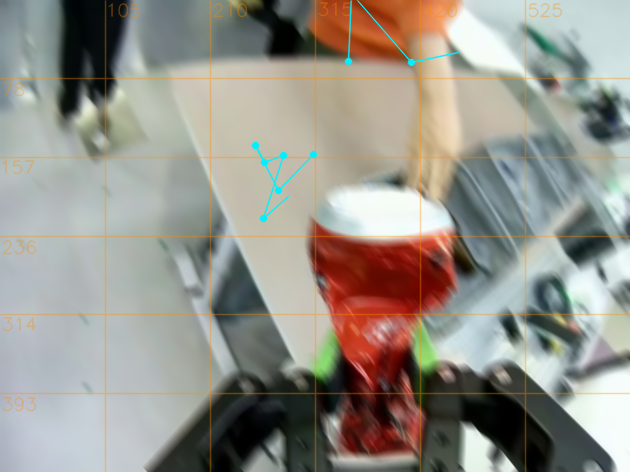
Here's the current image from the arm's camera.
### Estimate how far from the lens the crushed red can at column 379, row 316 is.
around 0.12m

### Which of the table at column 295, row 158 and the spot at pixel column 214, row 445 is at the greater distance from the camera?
the table at column 295, row 158

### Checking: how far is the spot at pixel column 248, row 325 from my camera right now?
around 1.28m

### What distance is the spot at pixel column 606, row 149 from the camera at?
around 2.09m

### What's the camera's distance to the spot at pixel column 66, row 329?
around 1.00m

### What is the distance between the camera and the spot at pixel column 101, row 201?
around 1.26m

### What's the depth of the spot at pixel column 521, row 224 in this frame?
around 0.60m

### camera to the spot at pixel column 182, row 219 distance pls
around 1.37m

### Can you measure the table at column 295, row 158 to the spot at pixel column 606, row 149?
around 2.86m

